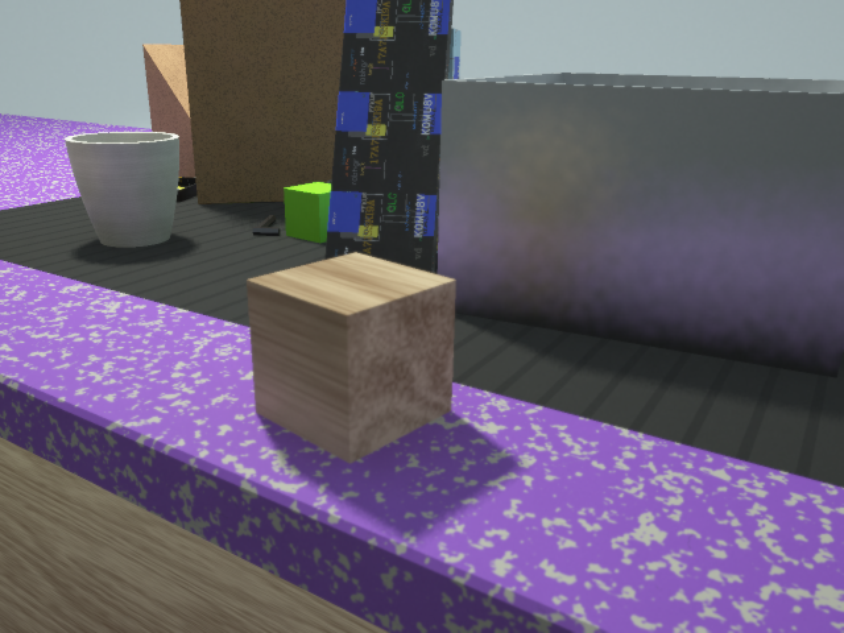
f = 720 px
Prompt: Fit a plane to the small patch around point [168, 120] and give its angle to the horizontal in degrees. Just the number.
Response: 90

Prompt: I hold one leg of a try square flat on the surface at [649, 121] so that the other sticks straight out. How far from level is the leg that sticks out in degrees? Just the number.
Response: 0

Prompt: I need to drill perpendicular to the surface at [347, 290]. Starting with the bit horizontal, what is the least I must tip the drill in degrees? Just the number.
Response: 90

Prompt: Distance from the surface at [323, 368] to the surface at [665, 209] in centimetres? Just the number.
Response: 15.7

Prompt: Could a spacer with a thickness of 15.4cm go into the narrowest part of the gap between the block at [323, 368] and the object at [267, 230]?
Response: yes

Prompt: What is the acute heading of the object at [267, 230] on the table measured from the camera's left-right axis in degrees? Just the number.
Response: 87

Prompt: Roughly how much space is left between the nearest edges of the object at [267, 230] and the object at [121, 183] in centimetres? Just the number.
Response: 5.0

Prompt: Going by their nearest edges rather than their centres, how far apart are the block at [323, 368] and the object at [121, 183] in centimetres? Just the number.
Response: 22.3

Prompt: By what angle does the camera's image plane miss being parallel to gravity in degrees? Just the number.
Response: 20

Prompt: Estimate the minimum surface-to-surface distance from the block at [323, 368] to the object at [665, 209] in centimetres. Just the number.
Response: 7.8

